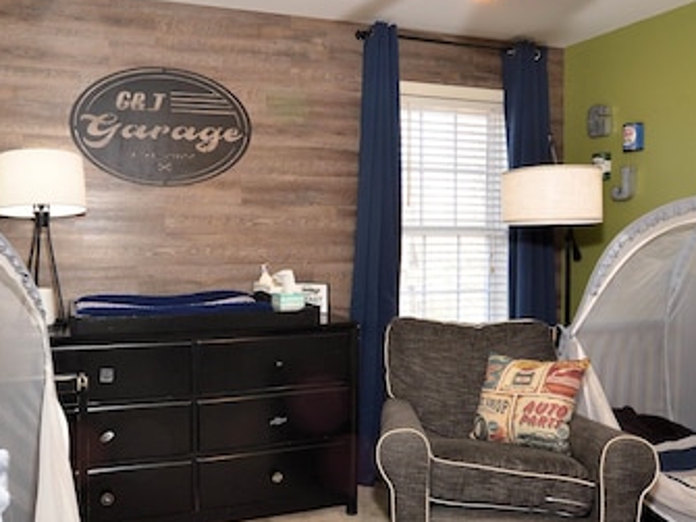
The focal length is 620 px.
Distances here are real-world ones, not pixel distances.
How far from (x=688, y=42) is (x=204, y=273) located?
2.80 meters

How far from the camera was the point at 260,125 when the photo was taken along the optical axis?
339 centimetres

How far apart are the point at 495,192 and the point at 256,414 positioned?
2.14m

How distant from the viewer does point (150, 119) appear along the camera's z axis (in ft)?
10.2

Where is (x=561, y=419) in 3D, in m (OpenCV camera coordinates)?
(0.80, 0.61, 2.57)

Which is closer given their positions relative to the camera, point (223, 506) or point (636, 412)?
point (223, 506)

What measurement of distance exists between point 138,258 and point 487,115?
2.32 metres

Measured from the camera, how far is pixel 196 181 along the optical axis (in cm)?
323

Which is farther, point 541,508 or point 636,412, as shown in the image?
point 636,412

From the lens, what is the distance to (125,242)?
10.1ft

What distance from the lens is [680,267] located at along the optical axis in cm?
342

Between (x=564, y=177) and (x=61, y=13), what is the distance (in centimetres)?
250

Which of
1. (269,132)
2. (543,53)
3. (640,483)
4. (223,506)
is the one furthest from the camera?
(543,53)

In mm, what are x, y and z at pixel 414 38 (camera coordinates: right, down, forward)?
(365, -1295, 3702)

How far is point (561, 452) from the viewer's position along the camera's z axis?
2538 mm

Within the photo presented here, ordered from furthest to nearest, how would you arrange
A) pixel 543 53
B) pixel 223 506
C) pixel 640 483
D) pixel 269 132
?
pixel 543 53 → pixel 269 132 → pixel 223 506 → pixel 640 483

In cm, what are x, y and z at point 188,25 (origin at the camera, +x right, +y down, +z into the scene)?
(-85, -124, 317)

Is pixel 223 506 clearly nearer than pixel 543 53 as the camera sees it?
Yes

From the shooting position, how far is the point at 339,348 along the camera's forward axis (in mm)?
3076

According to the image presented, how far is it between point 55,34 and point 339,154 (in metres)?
1.65

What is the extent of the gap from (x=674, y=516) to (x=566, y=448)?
0.53 meters

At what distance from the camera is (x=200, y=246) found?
327cm

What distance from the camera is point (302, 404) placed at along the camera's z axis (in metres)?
2.99
